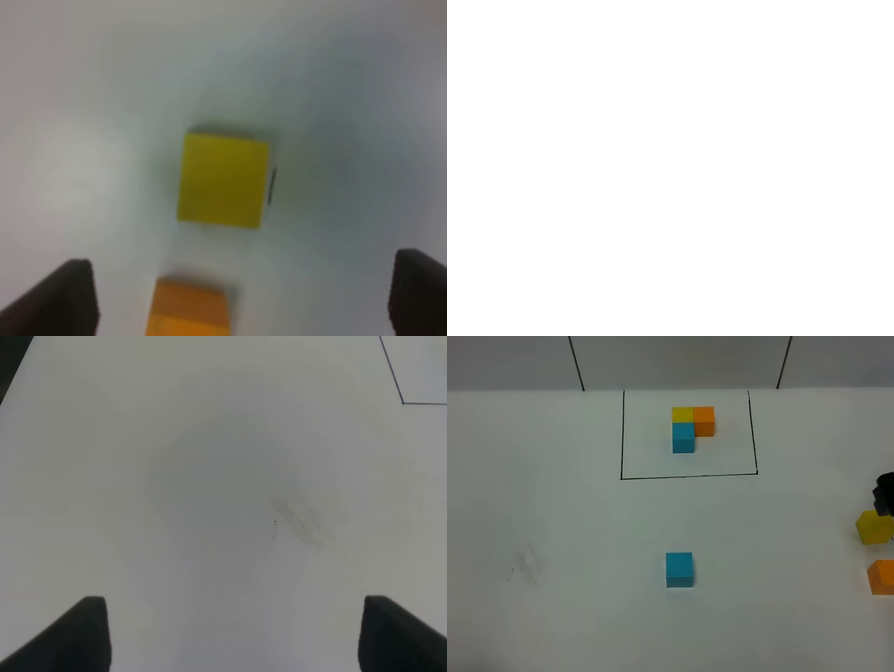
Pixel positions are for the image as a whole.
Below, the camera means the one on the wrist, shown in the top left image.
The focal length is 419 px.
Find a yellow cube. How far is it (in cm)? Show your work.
Position in the image: (223, 181)
Edges: (218, 223), (227, 136)
Size in pixels = √((227 − 218)² + (223 − 136)²) = 87 px
Actual size ≈ 4.0 cm
Depth = focal length × actual size ÷ size in pixels = 419 × 4.0 ÷ 87 = 19.3 cm
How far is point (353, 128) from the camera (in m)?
0.230
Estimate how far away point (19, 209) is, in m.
0.224
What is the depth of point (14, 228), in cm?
22.5
